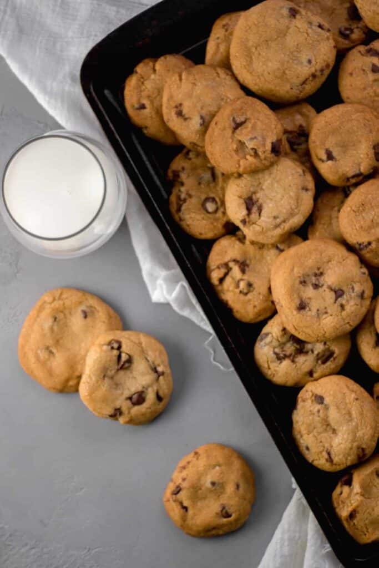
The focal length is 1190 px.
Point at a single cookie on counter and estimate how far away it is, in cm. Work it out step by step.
Location: (62, 336)
Opposite edges: (35, 380), (91, 293)
Size in the image = √((91 - 35)² + (380 - 293)²) = 103 px
Actual size ≈ 7.3 cm
Depth = focal length × actual size / size in the image = 1190 × 7.3 / 103 = 84.3 cm
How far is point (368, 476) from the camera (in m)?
0.758
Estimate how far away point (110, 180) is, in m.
0.830
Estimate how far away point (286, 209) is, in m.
0.758
